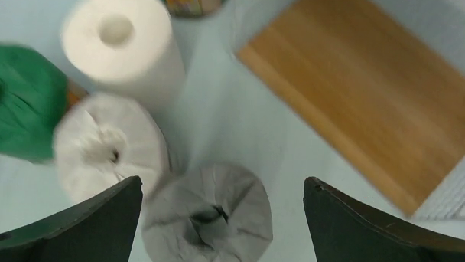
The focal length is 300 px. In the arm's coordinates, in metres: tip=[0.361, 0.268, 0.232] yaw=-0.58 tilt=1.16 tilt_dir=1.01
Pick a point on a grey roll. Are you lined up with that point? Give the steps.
Grey roll: pixel (207, 227)
Going straight down, the gripper lands at: (229, 203)
Gap right in the picture ≈ -0.019 m
Gap up in the picture ≈ -0.020 m
Picture right, in the arm's axes = (cos(yaw), sin(yaw)) = (cos(-0.58), sin(-0.58)) = (0.836, -0.548)
Picture up, in the arm's axes = (-sin(yaw), cos(yaw)) = (0.548, 0.836)
Move = gap right · picture right + gap up · picture up = -0.019 · (0.836, -0.548) + (-0.020) · (0.548, 0.836) = (-0.027, -0.006) m
Goal = tip + move = (0.361, 0.268) + (-0.027, -0.006) = (0.334, 0.262) m
Length of the move = √((-0.027)² + (-0.006)²) = 0.028 m
Lined up (within 0.02 m)? 0.028 ≥ 0.02, so no
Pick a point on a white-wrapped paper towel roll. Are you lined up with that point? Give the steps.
White-wrapped paper towel roll: pixel (118, 40)
Going straight down, the gripper lands at: (229, 203)
Gap right in the picture ≈ -0.115 m
Gap up in the picture ≈ 0.172 m
Picture right, in the arm's axes = (cos(yaw), sin(yaw)) = (cos(-0.58), sin(-0.58)) = (0.836, -0.548)
Picture up, in the arm's axes = (-sin(yaw), cos(yaw)) = (0.548, 0.836)
Move = gap right · picture right + gap up · picture up = -0.115 · (0.836, -0.548) + 0.172 · (0.548, 0.836) = (-0.002, 0.207) m
Goal = tip + move = (0.361, 0.268) + (-0.002, 0.207) = (0.359, 0.475) m
Length of the move = √((-0.002)² + 0.207²) = 0.207 m
Lined up (within 0.02 m)? 0.207 ≥ 0.02, so no
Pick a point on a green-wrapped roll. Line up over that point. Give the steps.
Green-wrapped roll: pixel (20, 86)
Going straight down, the gripper lands at: (229, 203)
Gap right in the picture ≈ -0.185 m
Gap up in the picture ≈ 0.101 m
Picture right, in the arm's axes = (cos(yaw), sin(yaw)) = (cos(-0.58), sin(-0.58)) = (0.836, -0.548)
Picture up, in the arm's axes = (-sin(yaw), cos(yaw)) = (0.548, 0.836)
Move = gap right · picture right + gap up · picture up = -0.185 · (0.836, -0.548) + 0.101 · (0.548, 0.836) = (-0.099, 0.186) m
Goal = tip + move = (0.361, 0.268) + (-0.099, 0.186) = (0.262, 0.454) m
Length of the move = √((-0.099)² + 0.186²) = 0.211 m
Lined up to begin with (within 0.02 m)? 0.211 ≥ 0.02, so no
